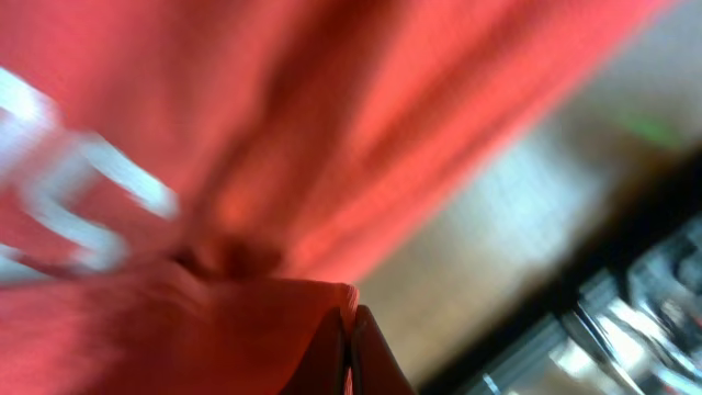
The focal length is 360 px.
Estimate the camera's range to the spot at pixel (373,115). A rough figure will do.
12 cm.
I want the one farther from the camera, the spot at pixel (545,380) or the spot at pixel (446,191).
The spot at pixel (545,380).
camera to the spot at pixel (110,306) distance pls
A rough figure will do.
13 cm.
Estimate the distance from the camera to the spot at pixel (359,57). A rough figure will do.
11 cm.
i need the depth for the spot at pixel (240,155)
A rough figure will do.
12 cm.
